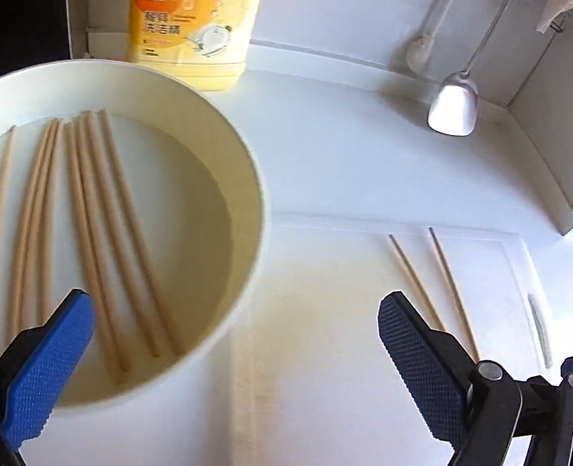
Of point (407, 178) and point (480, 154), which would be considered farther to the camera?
point (480, 154)

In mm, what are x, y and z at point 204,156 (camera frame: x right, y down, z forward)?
(-71, -66, 301)

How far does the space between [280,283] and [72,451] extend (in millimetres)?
200

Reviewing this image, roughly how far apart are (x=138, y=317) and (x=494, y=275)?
36.2cm

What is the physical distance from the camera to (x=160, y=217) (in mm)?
266

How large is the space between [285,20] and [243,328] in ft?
1.23

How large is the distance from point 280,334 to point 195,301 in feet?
0.22

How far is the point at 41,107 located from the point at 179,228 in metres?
0.18

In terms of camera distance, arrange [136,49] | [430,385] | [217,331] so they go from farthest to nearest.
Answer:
[136,49] → [217,331] → [430,385]

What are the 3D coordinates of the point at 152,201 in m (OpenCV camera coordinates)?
(-0.106, -0.024, 0.270)

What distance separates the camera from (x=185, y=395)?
0.22 metres

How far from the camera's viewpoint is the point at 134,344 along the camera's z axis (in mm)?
209

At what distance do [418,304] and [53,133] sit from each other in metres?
0.36

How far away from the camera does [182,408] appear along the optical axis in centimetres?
21.6

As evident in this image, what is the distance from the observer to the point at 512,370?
0.30 metres

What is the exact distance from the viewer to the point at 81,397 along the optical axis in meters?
0.18

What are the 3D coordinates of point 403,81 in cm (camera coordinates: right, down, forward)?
(18.7, -22.7, 50.2)

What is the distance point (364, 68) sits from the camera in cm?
47.6

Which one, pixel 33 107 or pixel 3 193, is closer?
pixel 3 193

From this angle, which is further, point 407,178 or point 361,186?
point 407,178

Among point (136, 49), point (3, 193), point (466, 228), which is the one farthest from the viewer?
point (466, 228)

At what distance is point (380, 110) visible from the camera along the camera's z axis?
483mm

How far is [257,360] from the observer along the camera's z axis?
243mm
